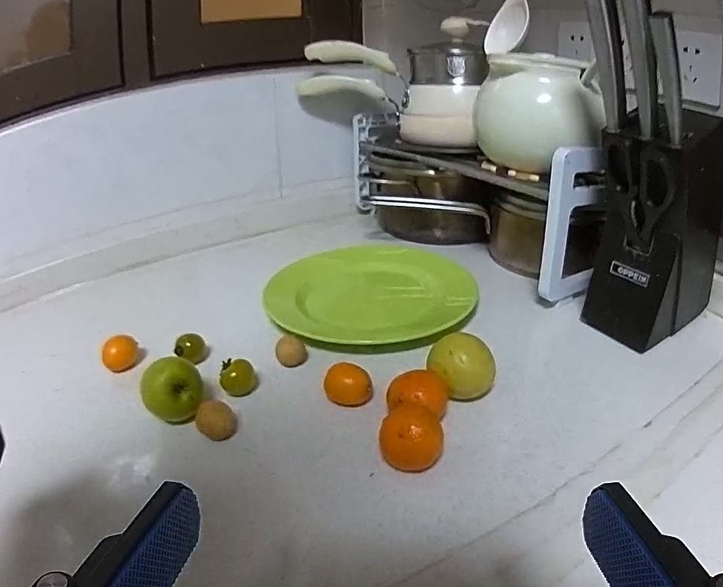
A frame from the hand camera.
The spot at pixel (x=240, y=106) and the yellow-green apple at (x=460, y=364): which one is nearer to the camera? yellow-green apple at (x=460, y=364)
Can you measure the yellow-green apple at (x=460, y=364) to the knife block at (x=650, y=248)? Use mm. 216
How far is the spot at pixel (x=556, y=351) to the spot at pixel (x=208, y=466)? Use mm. 309
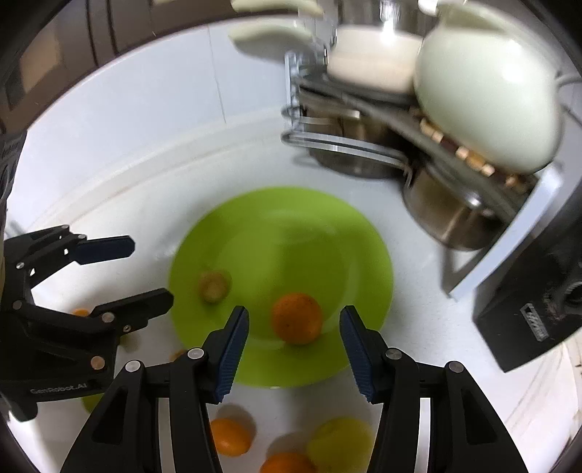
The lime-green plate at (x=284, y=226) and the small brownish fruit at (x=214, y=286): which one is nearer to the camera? small brownish fruit
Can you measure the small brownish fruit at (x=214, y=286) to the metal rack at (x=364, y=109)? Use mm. 233
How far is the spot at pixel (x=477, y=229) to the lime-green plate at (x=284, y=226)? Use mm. 229
